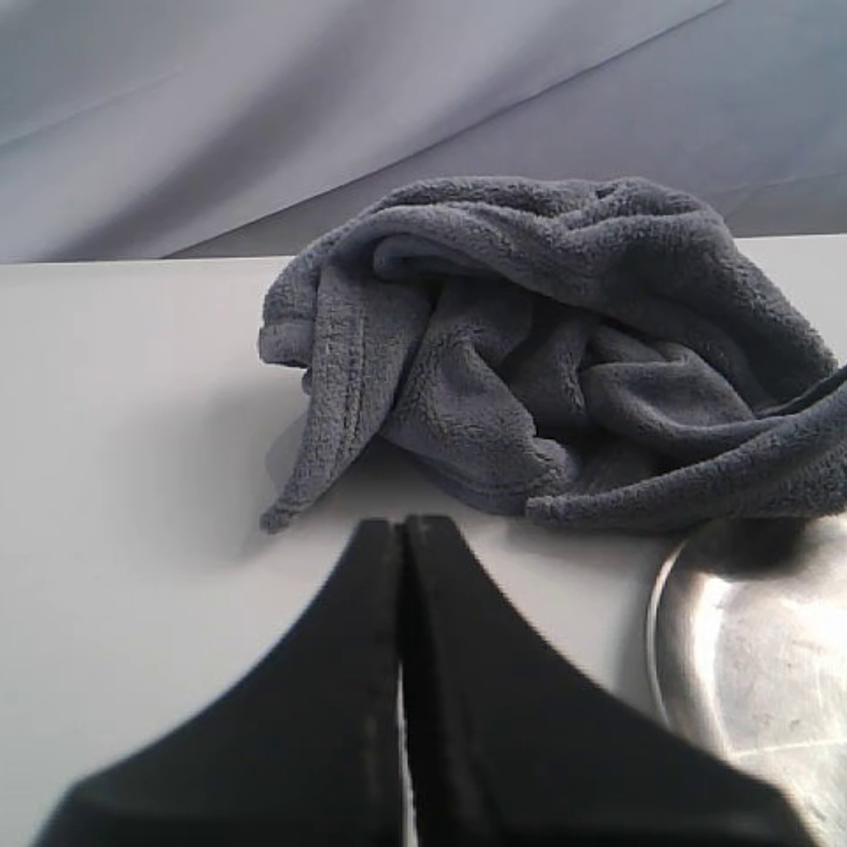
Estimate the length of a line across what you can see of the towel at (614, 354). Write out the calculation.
True span ≈ 28.9 cm
Endpoints: (260, 354), (830, 354)
Span in the image = 830 − 260 = 570 px
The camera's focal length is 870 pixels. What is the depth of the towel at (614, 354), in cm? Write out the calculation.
Depth = focal length × true span / span in the image = 870 × 28.9 / 570 = 44.1 cm
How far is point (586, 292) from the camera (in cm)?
42.3
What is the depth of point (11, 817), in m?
0.295
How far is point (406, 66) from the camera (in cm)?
104.0
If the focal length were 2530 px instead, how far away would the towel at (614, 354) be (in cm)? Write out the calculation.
Depth = focal length × true span / span in the image = 2530 × 28.9 / 570 = 128.3 cm
